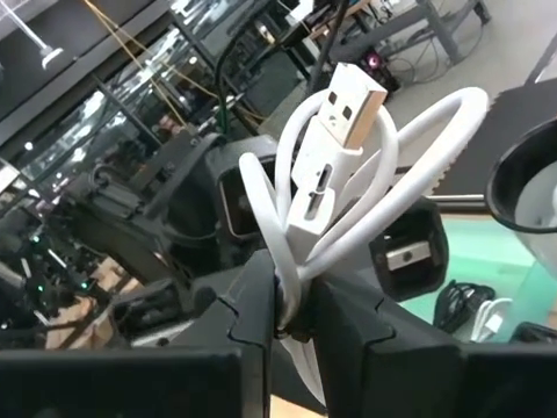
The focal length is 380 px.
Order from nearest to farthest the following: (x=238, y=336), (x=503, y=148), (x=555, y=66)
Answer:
(x=238, y=336) → (x=503, y=148) → (x=555, y=66)

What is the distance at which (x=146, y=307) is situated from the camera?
0.197 m

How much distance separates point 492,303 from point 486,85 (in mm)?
2527

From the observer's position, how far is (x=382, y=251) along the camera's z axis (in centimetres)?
20.3

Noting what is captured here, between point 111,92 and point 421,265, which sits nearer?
point 421,265

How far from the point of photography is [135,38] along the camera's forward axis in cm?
425.0

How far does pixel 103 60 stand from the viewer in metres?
4.107

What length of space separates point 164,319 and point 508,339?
327 mm

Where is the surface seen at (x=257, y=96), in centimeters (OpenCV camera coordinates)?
(-27.2, -139.4, 468.7)

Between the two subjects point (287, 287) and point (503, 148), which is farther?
point (503, 148)

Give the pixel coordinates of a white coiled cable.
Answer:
(315, 168)

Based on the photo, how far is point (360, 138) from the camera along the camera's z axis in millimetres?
85

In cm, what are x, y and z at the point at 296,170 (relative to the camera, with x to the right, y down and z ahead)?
(0.4, -0.9, 9.2)

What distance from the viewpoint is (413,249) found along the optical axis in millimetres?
214

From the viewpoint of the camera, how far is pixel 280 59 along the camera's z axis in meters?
4.743

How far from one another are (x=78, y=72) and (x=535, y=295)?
4.619 meters

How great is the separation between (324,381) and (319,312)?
0.057 feet

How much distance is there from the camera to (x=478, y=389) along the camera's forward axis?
0.039 metres
